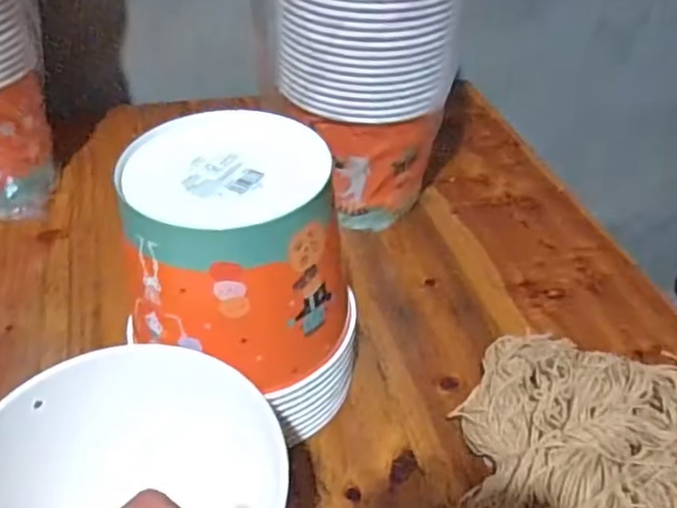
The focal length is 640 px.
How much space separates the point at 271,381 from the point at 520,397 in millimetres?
176

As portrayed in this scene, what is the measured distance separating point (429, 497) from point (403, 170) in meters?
0.311

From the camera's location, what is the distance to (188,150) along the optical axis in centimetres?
41.8

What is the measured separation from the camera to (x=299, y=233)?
1.219 ft

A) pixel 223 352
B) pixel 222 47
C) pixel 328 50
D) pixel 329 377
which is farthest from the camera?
pixel 222 47

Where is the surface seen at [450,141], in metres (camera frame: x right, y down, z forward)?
(0.139, -0.140, 0.791)

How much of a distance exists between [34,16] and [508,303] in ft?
1.732

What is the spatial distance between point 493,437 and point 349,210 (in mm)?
281

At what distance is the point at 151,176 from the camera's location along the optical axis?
39.4 cm

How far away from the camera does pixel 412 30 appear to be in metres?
0.524

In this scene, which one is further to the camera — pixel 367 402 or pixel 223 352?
pixel 367 402

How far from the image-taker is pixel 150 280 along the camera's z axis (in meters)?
0.380

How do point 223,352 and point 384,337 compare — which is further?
point 384,337

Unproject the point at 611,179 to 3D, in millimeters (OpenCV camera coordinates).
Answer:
(577, -157, 1345)

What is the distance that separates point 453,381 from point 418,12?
300 millimetres

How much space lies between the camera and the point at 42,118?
66.9 cm

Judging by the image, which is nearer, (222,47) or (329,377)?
(329,377)

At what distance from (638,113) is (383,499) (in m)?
1.090

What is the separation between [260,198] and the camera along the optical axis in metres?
0.380

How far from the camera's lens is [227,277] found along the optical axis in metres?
0.365

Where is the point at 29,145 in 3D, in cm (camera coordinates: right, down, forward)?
(-32.1, -11.3, 66.0)

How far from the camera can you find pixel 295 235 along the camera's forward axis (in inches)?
14.58

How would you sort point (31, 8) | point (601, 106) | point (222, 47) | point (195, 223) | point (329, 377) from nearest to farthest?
point (195, 223), point (329, 377), point (31, 8), point (222, 47), point (601, 106)
